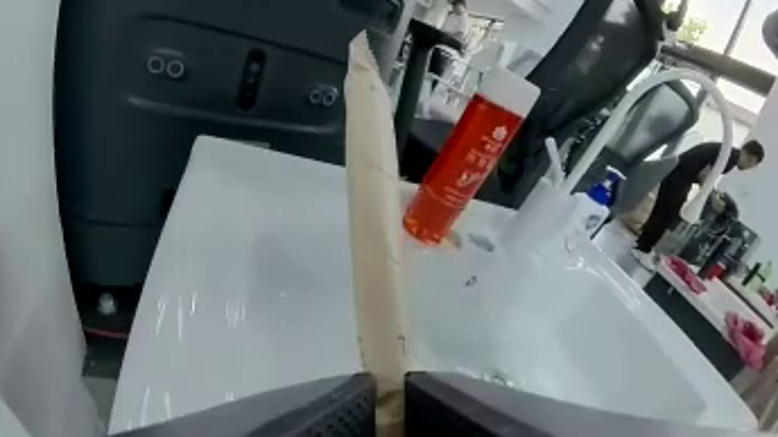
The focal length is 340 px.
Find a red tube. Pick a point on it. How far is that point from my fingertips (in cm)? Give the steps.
Where the fingertips would meet: at (409, 369), depth ≈ 11.0 cm
Red tube: at (460, 164), depth ≈ 34.8 cm
Forward = object depth - fingertip depth = 34.8 - 11.0 = 23.8 cm
Right of the fingertips ≈ 6.8 cm
Down from the fingertips ≈ -10.3 cm
Distance = √(forward² + right² + down²) = √(23.8² + 6.8² + (-10.3)²) = 26.8 cm
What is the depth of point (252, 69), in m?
0.434
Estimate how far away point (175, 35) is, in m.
0.356
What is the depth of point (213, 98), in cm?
42.8
